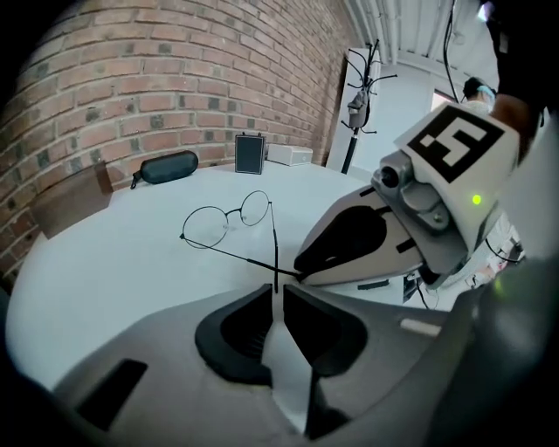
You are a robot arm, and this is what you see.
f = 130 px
Operator: camera distance: the surface at (188, 144) less than the surface at (266, 253)?
Robot: No.
Operator: what's the gap in depth from the surface at (303, 127) to the surface at (360, 150)
I need it in inches.
Robot: Approx. 10.7 inches.
Operator: Tell me the distance between the camera and the surface at (288, 287). I need it in inches.
Robot: Approx. 3.9 inches.
Operator: I want to know how far the surface at (303, 127) is from the surface at (188, 144). I need it in inches.
Robot: Approx. 29.8 inches.
Operator: How far into the scene is the surface at (283, 340), counting from the camera (inches)?
Robot: Approx. 4.0 inches.
Operator: Please tell me the depth of the surface at (369, 158) as seen from the camera. I need it in inches.
Robot: Approx. 41.5 inches.
Operator: If you measured straight from the surface at (288, 287) to the surface at (283, 340) with a ruler, what would you get (inches)?
Robot: Approx. 2.4 inches.
